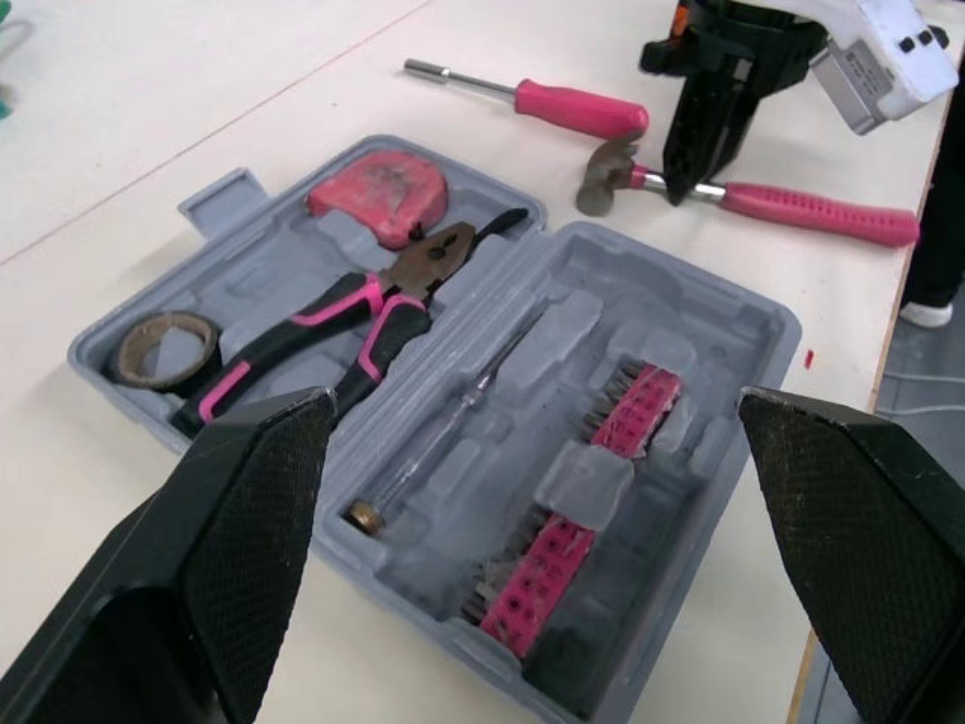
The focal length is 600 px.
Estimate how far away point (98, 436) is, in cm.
23.4
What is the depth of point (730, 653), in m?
0.198
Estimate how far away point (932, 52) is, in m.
0.236
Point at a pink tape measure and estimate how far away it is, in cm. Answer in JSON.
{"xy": [377, 192], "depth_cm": 30.4}
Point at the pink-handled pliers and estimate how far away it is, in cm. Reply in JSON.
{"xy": [346, 325], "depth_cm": 26.1}
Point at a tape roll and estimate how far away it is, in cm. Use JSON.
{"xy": [165, 346], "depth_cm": 25.3}
